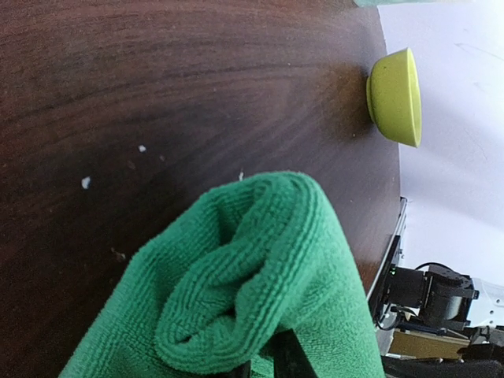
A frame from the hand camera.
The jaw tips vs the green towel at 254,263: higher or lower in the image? The jaw tips are lower in the image.
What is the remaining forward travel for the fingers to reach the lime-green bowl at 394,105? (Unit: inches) 7.0 in in the pointing direction.
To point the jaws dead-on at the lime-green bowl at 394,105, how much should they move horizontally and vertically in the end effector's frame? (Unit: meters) You'd move 0.128 m to the right and 0.075 m up.
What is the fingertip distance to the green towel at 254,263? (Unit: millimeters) Approximately 47 mm.
